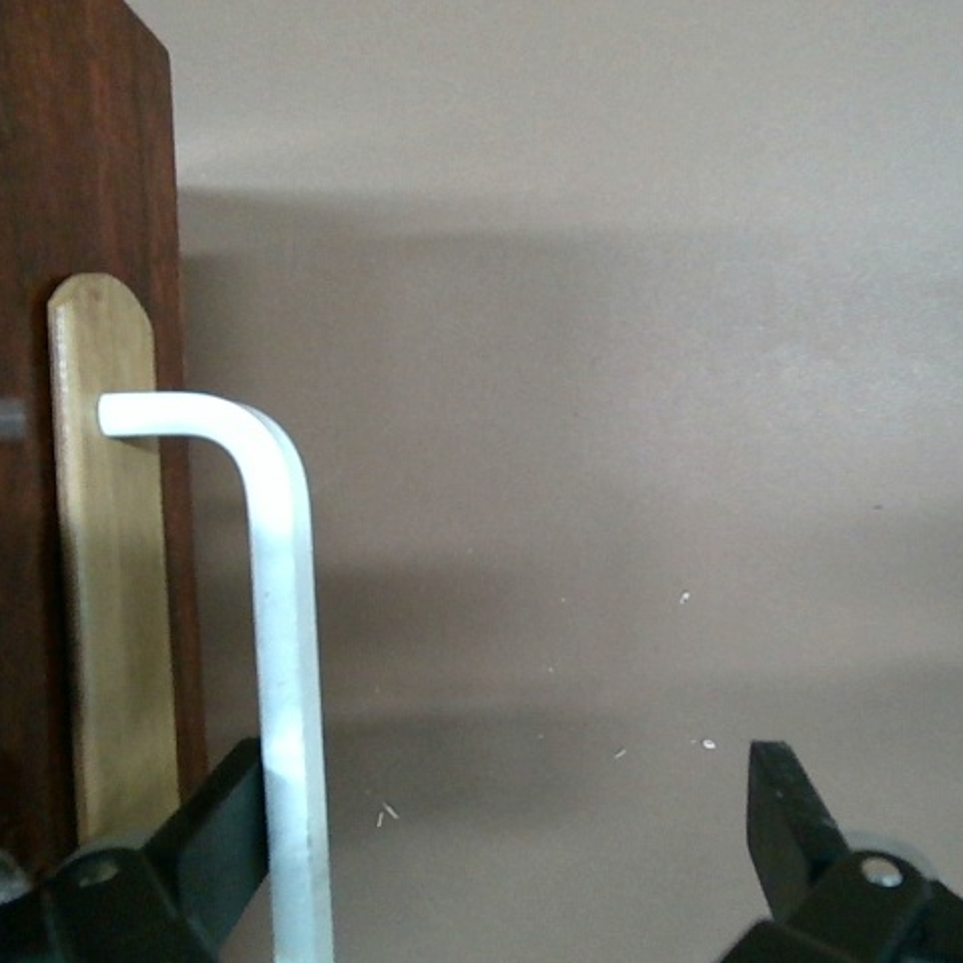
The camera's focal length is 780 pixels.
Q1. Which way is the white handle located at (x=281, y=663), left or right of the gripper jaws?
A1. Left.

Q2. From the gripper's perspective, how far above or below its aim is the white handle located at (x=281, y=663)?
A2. 3.5 centimeters up.

